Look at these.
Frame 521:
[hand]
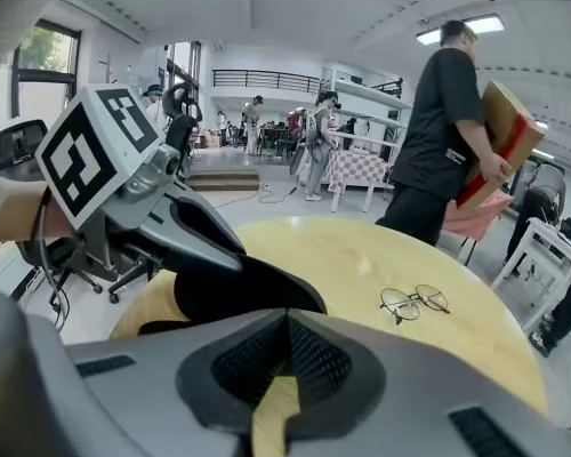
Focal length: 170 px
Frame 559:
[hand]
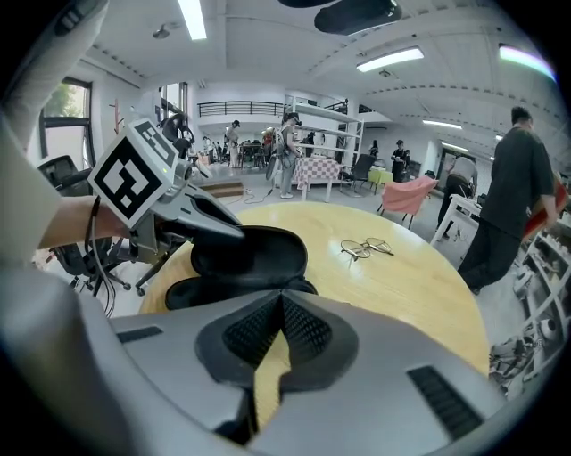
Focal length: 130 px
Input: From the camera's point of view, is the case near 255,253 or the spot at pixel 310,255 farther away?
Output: In this photo, of the spot at pixel 310,255 and the case near 255,253, the more distant one is the spot at pixel 310,255.
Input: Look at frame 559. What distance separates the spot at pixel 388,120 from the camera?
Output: The camera is separated from the spot at pixel 388,120 by 11.6 ft.
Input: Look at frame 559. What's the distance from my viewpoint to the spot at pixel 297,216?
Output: The camera is separated from the spot at pixel 297,216 by 1.2 ft.
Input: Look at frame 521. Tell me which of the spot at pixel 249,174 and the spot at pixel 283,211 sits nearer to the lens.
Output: Between the spot at pixel 249,174 and the spot at pixel 283,211, the lens is nearest to the spot at pixel 283,211.
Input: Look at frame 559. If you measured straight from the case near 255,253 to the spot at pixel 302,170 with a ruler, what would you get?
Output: The segment joining the case near 255,253 and the spot at pixel 302,170 has a length of 6.7 ft.
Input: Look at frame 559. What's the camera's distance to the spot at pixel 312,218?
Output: The spot at pixel 312,218 appears at a camera distance of 1.1 ft.
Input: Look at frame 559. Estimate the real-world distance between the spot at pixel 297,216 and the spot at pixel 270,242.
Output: The distance from the spot at pixel 297,216 to the spot at pixel 270,242 is 0.7 ft.
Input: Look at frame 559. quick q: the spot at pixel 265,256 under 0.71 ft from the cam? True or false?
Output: true
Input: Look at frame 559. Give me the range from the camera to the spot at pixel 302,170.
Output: From the lens, the spot at pixel 302,170 is about 6.4 ft away.
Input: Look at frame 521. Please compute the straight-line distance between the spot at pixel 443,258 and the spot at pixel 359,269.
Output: The 3D distance between the spot at pixel 443,258 and the spot at pixel 359,269 comes to 0.7 ft.
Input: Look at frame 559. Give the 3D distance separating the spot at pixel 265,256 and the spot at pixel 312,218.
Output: The spot at pixel 265,256 and the spot at pixel 312,218 sit about 0.7 ft from each other.
